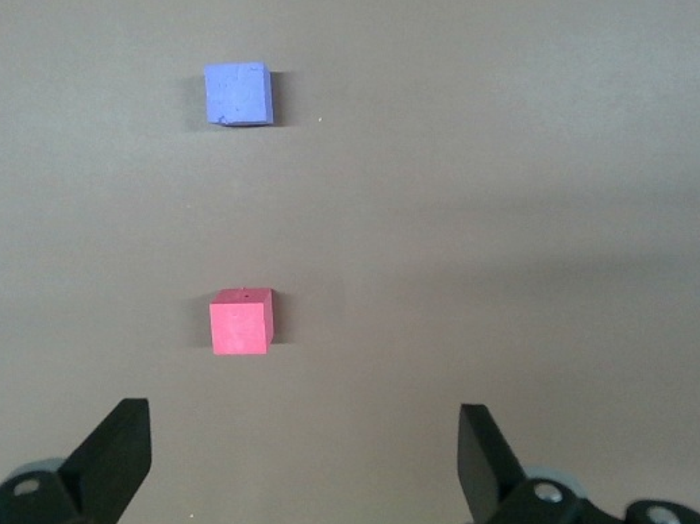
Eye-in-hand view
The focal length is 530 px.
Holding the gripper in place, would the small matte pinkish-red cube at <241, 320> need a rightward shift to come in line with it? Format: JSON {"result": true}
If we want the gripper farther from the small matte purple-blue cube at <238, 95>, do we nudge it right or left? Format: JSON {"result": "right"}
relative to the small matte purple-blue cube at <238, 95>, is the small matte pinkish-red cube at <241, 320> down or up in the photo
Format: JSON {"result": "down"}
Would the fingertips stop short of being level with the small matte pinkish-red cube at <241, 320> if the gripper moved 93 cm the way it points? Format: JSON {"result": false}
